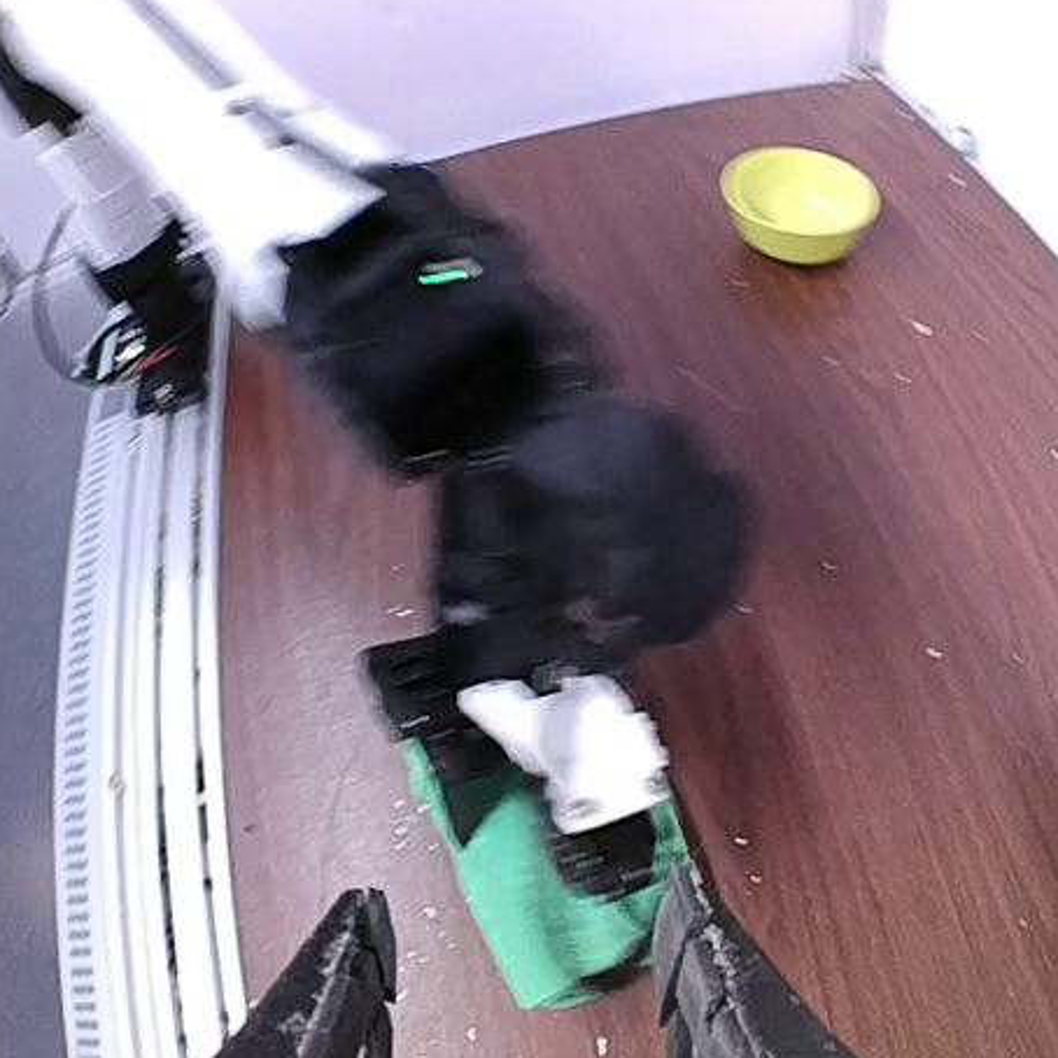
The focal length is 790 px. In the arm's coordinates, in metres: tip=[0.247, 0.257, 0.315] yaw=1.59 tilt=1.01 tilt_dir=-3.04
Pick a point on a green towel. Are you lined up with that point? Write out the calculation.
Green towel: at (555, 937)
Spot straight below the gripper: (600, 959)
Gap right in the picture: about -0.018 m
Gap up in the picture: about 0.010 m
Picture right, in the arm's axes = (cos(yaw), sin(yaw)) = (cos(1.59), sin(1.59)) = (-0.019, 1.000)
Picture up, in the arm's axes = (-sin(yaw), cos(yaw)) = (-1.000, -0.019)
Move = gap right * picture right + gap up * picture up = -0.018 * (-0.019, 1.000) + 0.010 * (-1.000, -0.019) = (-0.010, -0.018) m
Goal = tip + move = (0.247, 0.257) + (-0.010, -0.018) = (0.237, 0.239) m
Length of the move = sqrt((-0.010)^2 + (-0.018)^2) = 0.021 m
Lined up (within 0.02 m)? 0.021 >= 0.02, so no
